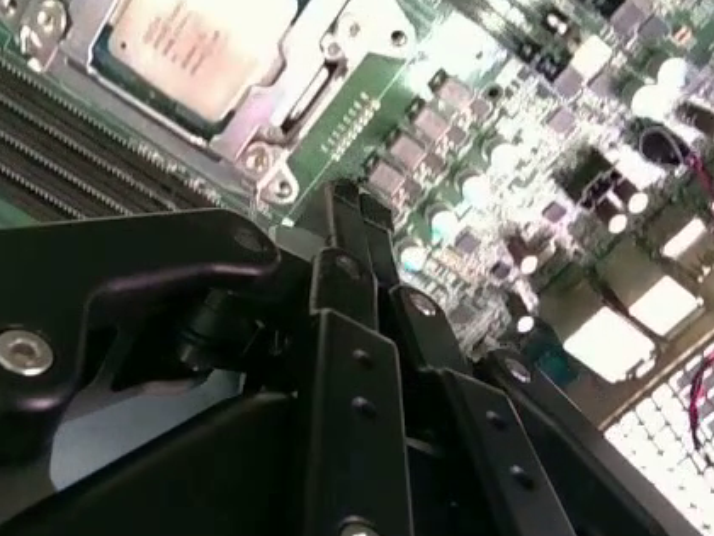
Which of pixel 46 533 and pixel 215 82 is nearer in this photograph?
pixel 46 533

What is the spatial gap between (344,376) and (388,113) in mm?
125

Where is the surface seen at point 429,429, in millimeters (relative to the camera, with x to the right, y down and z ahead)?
(11, 24, 102)

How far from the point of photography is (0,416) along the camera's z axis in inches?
2.53

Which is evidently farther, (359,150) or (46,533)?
(359,150)

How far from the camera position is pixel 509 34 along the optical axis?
7.38 inches

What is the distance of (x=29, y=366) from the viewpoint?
68mm

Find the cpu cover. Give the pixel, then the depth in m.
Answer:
(339,53), 0.186 m

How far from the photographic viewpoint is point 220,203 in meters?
0.210

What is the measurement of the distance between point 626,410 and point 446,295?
6.4cm

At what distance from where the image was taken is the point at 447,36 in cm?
19.0

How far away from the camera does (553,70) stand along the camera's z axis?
0.180 metres

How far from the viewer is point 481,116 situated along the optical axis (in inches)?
7.90

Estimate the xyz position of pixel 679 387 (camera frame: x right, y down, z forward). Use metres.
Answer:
(0.090, 0.033, 0.198)

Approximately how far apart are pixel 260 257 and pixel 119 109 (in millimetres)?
107

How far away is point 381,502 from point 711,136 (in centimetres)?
16.9

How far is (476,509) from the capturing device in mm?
83

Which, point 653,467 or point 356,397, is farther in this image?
point 653,467
